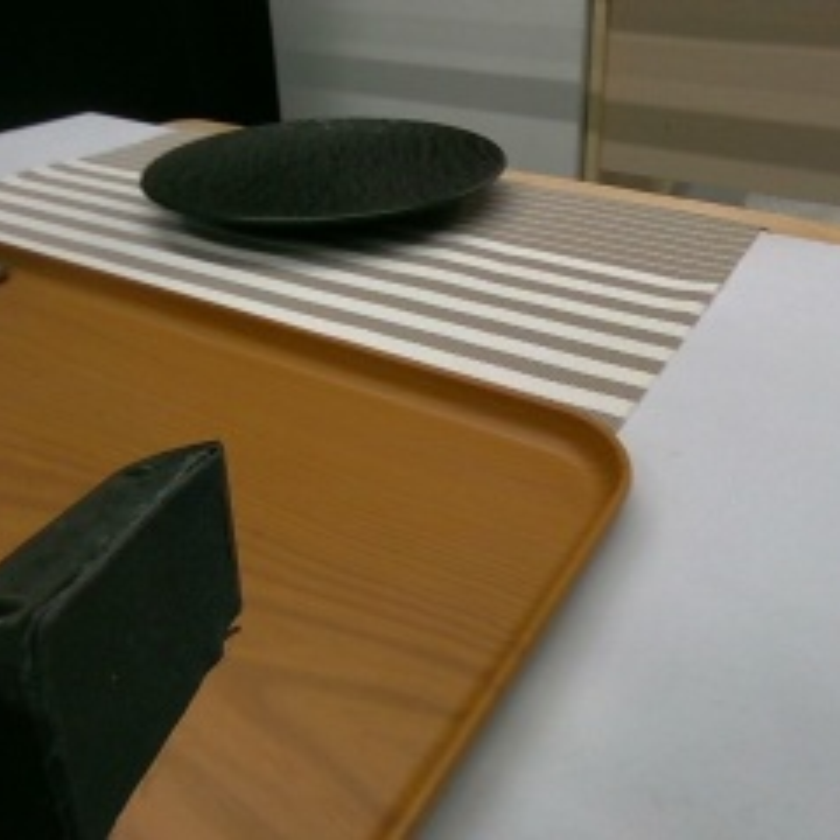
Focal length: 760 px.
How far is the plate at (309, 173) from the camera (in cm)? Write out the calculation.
True span: about 20.1 cm
Edge pixels: (145, 173), (498, 173)
Apparent span = 498 - 145 = 353 px
Distance from the camera = focal length * true span / apparent span = 760 * 20.1 / 353 = 43.3 cm
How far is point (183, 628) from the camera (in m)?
0.079
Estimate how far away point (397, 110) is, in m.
1.623
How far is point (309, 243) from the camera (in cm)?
39.3
